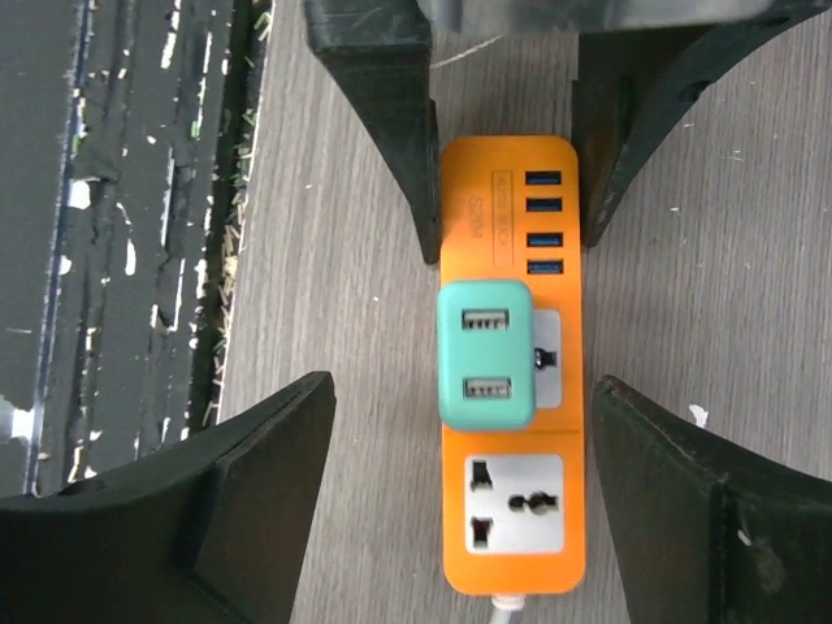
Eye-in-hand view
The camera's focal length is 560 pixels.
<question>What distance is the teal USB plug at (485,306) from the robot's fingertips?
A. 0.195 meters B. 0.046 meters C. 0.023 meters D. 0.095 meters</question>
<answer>C</answer>
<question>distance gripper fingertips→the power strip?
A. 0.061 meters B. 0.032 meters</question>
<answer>A</answer>
